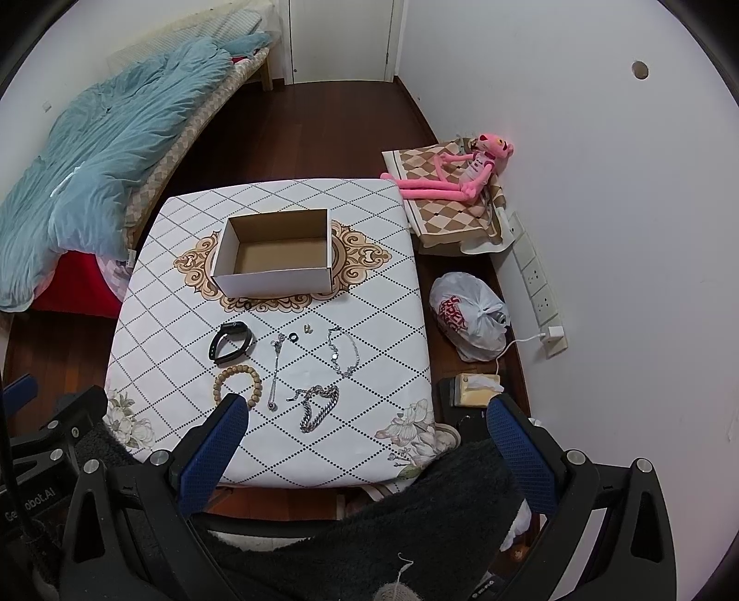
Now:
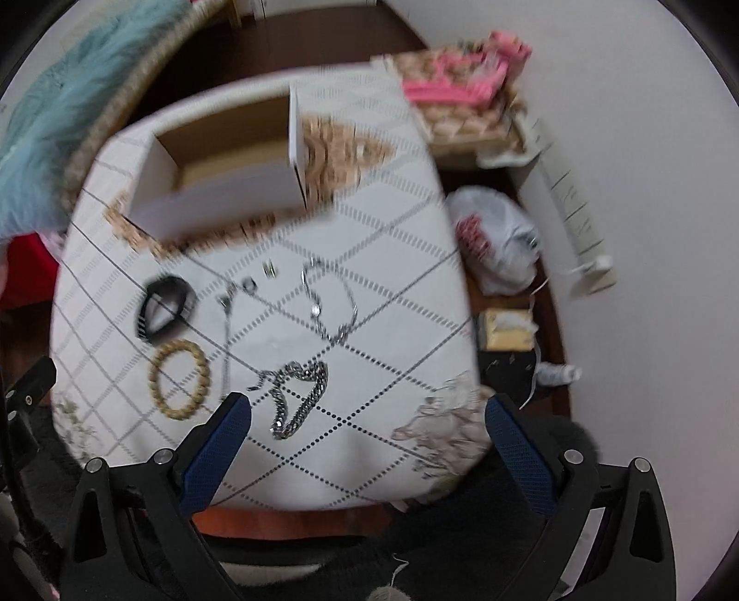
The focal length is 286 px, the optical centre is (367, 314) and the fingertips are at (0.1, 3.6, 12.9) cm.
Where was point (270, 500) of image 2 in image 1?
[291, 475]
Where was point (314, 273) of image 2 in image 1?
[334, 333]
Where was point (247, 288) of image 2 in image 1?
[291, 338]
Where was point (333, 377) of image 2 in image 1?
[342, 396]
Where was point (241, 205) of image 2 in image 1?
[290, 286]
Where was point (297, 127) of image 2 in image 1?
[331, 240]
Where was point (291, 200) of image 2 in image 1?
[324, 287]
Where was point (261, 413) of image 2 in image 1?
[294, 415]
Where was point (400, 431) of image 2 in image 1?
[380, 433]
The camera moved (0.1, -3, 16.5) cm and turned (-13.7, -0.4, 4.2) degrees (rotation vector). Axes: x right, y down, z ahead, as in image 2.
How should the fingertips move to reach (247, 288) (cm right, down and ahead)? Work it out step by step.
Same point in image 1: (291, 338)
Lens distortion: too large to triangulate
Depth by eye ≈ 24.7 cm
Right of the camera ≈ -11.2 cm
Down from the camera ≈ -2.4 cm
From the fingertips = (right, down, depth) - fingertips = (-11.2, -2.4, 24.7) - (0.1, 3.6, 12.9) = (-11.3, -6.0, 11.8) cm
Is that point where the fingertips would close? no
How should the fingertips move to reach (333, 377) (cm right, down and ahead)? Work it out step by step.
Same point in image 1: (342, 396)
Lens distortion: too large to triangulate
Depth by eye ≈ 23.4 cm
Right of the camera ≈ -2.9 cm
Down from the camera ≈ 5.3 cm
From the fingertips = (right, down, depth) - fingertips = (-2.9, 5.3, 23.4) - (0.1, 3.6, 12.9) = (-3.0, 1.7, 10.5) cm
Is that point where the fingertips would close? no
